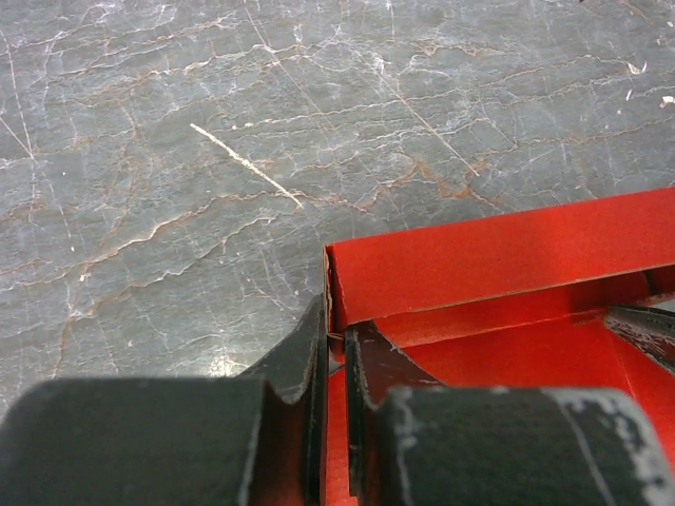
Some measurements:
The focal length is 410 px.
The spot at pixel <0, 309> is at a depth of 18 cm.
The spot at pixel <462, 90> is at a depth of 22 cm.
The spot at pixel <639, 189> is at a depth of 21 cm.
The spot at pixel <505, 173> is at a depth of 21 cm.
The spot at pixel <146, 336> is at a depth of 18 cm.
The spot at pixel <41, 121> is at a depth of 20 cm.
